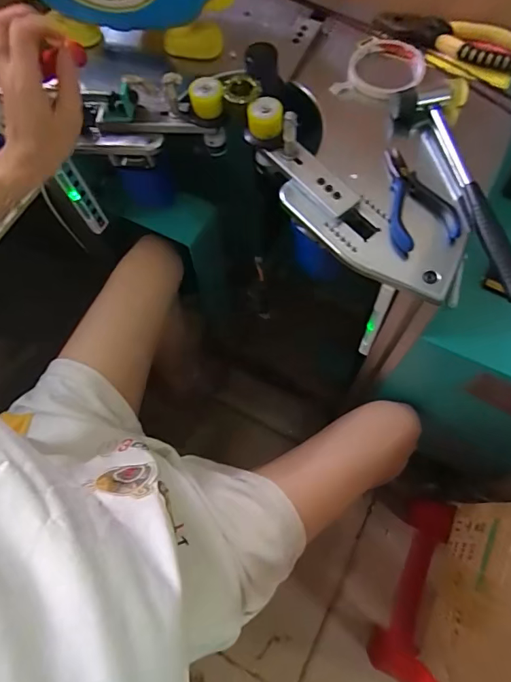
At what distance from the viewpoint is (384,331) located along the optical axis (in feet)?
1.723

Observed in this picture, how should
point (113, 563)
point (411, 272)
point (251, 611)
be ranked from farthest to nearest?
point (251, 611) → point (411, 272) → point (113, 563)

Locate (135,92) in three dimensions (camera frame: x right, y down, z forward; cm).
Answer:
(-13.2, -27.5, 49.3)

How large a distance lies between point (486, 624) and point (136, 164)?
64.2cm

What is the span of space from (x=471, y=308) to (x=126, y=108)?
45.7 cm

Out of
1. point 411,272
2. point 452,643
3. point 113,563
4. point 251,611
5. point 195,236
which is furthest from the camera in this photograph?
point 195,236

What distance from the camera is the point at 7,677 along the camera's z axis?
0.602 feet

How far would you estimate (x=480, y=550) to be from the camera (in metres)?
0.508

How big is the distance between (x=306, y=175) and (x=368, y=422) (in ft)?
1.156

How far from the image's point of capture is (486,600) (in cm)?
44.5

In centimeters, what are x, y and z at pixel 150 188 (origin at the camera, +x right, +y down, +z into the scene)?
(-17.0, -24.8, 72.2)

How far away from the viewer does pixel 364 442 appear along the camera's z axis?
610 mm

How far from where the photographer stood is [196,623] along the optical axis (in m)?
0.462

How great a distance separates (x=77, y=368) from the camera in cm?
62.7

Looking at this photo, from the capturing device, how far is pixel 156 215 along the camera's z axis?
0.710 metres

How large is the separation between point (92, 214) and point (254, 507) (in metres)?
0.489

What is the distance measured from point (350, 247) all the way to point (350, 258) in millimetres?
11

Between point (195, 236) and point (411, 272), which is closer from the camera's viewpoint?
point (411, 272)

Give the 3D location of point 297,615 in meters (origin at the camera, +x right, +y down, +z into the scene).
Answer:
(0.097, 0.626, 1.007)

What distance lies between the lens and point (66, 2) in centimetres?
52.5

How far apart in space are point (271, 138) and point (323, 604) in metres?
1.002

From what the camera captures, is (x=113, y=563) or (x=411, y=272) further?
(x=411, y=272)

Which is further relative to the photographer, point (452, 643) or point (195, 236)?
point (195, 236)
